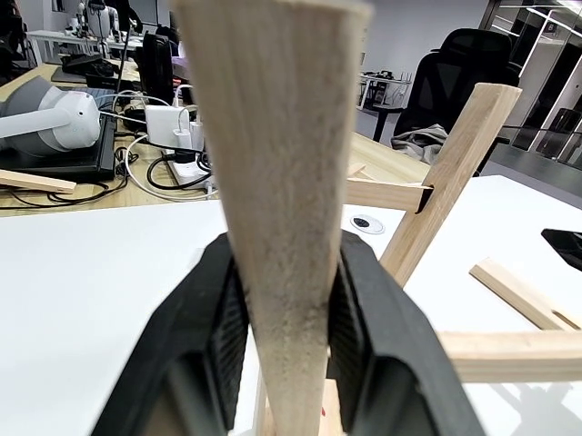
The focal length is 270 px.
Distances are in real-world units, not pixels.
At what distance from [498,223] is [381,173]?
0.281 metres

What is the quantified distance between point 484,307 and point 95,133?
632 mm

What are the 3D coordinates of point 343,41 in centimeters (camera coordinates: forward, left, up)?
(4.1, -0.8, 2.7)

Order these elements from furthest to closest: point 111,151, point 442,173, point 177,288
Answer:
point 111,151, point 442,173, point 177,288

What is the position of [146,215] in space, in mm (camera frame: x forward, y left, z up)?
(387, 199, 13)

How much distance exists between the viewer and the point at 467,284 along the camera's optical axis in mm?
374

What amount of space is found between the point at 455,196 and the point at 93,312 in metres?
0.300

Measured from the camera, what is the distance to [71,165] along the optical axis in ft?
1.436

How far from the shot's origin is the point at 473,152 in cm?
13.4

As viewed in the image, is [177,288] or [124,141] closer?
[177,288]

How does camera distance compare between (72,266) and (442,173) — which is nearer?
(442,173)

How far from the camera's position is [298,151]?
4.9 centimetres

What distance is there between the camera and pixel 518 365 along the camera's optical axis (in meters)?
0.110

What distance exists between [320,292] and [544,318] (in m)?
0.403

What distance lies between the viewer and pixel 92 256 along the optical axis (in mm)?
307

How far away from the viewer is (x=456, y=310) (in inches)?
12.96

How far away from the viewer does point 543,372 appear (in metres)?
0.111

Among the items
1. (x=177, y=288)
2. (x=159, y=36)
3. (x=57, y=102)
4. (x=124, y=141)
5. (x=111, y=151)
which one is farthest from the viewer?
(x=159, y=36)

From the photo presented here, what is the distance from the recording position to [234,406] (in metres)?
0.069

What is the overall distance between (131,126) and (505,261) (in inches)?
33.30

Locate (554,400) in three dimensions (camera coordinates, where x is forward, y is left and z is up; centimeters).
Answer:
(24.8, -24.2, -16.0)

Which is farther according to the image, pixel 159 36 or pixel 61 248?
pixel 159 36

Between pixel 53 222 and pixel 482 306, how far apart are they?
1.782ft
